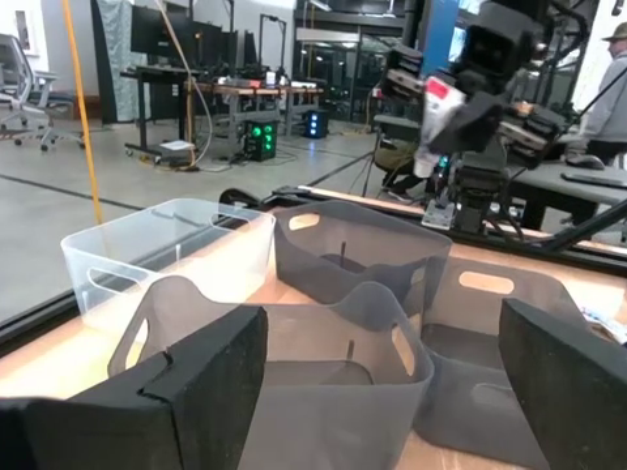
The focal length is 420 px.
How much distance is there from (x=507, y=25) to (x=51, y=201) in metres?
3.538

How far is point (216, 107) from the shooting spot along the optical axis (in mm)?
4482

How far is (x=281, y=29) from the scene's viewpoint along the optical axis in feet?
15.276

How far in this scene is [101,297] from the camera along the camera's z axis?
1.315 ft

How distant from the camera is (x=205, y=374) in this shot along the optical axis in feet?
0.233

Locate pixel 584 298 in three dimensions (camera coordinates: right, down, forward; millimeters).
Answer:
(385, 90, 569)

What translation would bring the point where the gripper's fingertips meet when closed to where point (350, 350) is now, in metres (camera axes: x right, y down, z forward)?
(0.018, 0.088, 0.286)

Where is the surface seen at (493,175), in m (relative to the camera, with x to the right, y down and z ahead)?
(0.296, -0.098, 0.678)

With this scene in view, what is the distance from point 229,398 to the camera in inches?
3.17

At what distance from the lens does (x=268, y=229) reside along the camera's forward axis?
51.3 centimetres

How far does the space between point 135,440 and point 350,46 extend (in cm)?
511.0

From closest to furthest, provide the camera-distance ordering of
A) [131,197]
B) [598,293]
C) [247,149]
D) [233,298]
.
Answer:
1. [233,298]
2. [598,293]
3. [131,197]
4. [247,149]

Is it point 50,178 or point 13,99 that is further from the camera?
point 13,99

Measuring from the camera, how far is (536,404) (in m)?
0.084

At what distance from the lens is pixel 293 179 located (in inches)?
155.93

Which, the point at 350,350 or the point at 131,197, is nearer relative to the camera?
the point at 350,350

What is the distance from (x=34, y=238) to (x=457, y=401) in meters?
2.931

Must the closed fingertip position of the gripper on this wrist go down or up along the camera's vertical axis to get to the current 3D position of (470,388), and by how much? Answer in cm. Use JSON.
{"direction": "down", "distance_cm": 8.2}

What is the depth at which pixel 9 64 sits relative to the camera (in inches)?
173.00

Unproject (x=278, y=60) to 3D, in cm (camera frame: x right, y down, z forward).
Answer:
(-38.0, -196.1, 480.3)

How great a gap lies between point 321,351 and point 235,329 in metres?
0.324

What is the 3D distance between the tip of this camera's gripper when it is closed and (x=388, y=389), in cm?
16.8

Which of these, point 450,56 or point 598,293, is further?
point 450,56

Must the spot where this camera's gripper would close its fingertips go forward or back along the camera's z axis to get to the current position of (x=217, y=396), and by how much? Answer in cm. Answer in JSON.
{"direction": "back", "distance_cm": 3.3}

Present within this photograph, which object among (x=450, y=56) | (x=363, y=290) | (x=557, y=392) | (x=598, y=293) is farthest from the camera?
(x=450, y=56)

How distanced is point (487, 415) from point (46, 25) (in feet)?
18.963

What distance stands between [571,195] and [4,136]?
18.678 feet
